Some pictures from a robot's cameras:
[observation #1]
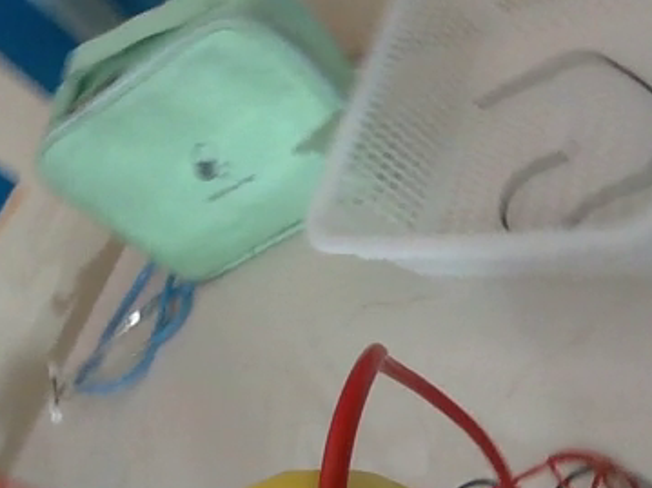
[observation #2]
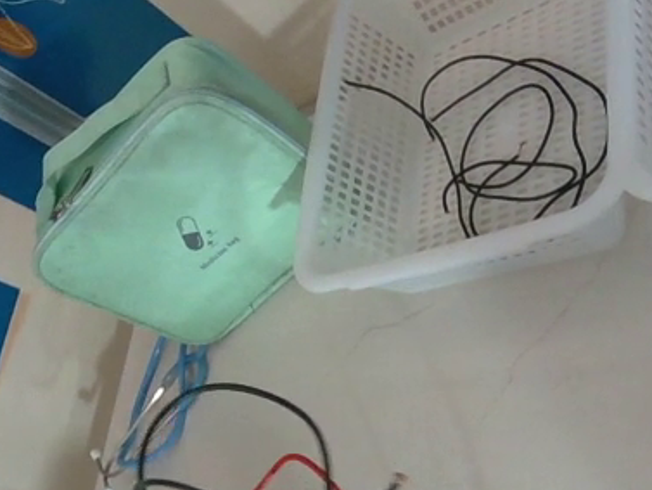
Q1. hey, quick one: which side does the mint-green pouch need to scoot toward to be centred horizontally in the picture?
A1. right

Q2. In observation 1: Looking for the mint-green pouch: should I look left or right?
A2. left

